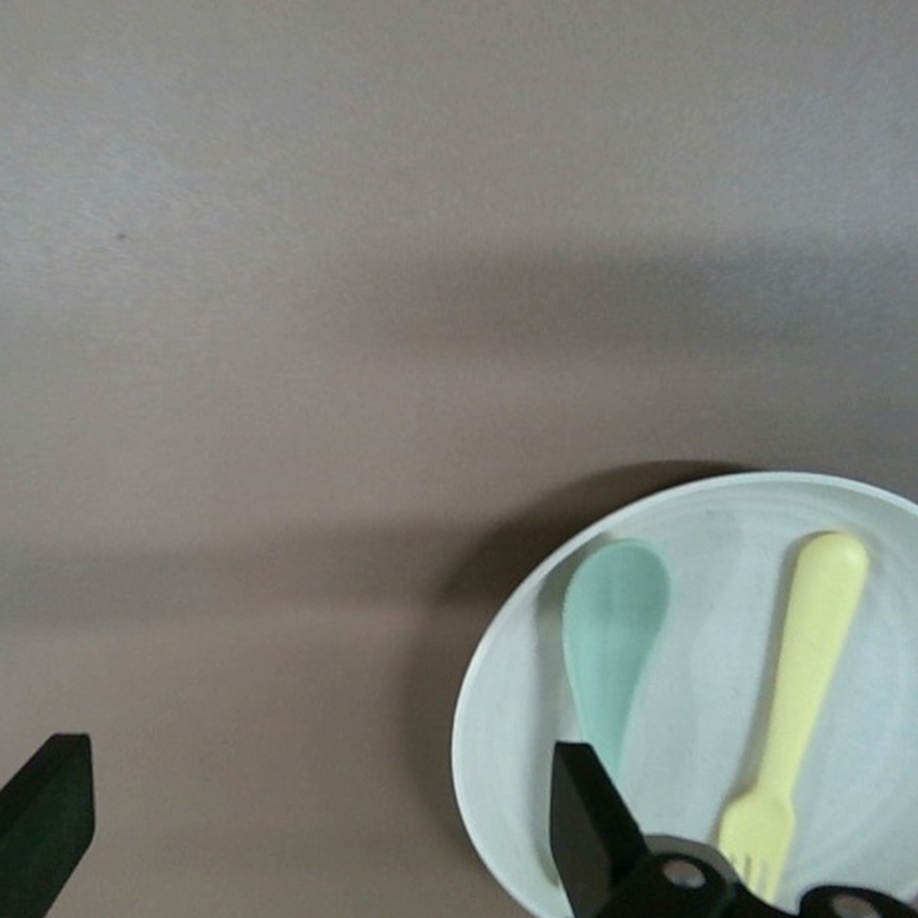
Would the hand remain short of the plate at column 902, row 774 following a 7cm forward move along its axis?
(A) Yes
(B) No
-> (A)
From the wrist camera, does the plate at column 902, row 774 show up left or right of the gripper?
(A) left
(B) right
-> (B)
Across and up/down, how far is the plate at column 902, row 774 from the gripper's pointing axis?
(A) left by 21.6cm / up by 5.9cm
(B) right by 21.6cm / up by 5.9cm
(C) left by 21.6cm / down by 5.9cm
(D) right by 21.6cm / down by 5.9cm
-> (D)
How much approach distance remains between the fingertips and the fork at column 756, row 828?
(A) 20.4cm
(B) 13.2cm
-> (B)
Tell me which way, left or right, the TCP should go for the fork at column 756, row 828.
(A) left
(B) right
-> (B)
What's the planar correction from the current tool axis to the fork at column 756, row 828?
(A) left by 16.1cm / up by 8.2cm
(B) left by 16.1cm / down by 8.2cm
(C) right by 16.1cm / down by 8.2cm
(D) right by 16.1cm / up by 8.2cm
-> (C)
